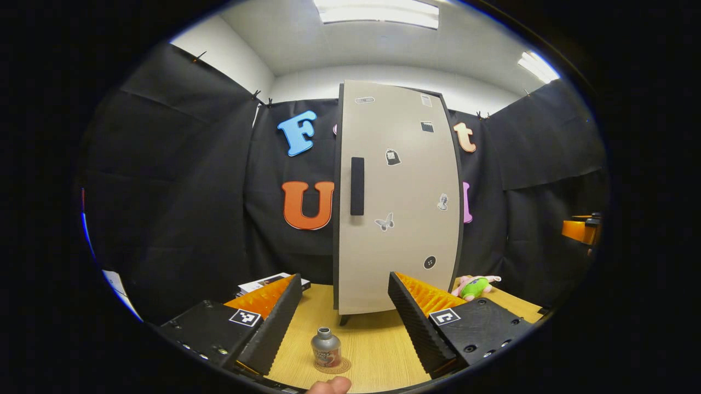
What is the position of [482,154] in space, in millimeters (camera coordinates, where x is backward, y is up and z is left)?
(-939, 358, -940)

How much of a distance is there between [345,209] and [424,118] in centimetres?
37.9

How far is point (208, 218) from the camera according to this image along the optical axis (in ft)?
2.119

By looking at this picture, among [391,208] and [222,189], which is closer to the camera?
[391,208]

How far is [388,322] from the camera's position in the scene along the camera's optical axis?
18.05 inches

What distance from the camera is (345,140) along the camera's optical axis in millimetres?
397

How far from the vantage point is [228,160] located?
76.3 cm

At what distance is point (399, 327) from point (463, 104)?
187.2cm

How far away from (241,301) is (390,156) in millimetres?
420

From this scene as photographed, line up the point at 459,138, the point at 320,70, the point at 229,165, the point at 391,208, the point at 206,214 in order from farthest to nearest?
the point at 320,70, the point at 459,138, the point at 229,165, the point at 206,214, the point at 391,208

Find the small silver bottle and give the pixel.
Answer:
(326, 347)

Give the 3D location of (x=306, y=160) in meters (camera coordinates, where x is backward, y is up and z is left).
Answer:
(-0.952, 0.252, 0.239)

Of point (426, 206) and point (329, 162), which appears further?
point (329, 162)

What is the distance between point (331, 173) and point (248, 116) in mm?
709

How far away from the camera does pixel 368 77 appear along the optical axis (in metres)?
1.320

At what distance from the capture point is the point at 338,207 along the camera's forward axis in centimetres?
38.6

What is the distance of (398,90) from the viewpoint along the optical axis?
1.421 feet

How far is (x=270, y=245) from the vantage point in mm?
864
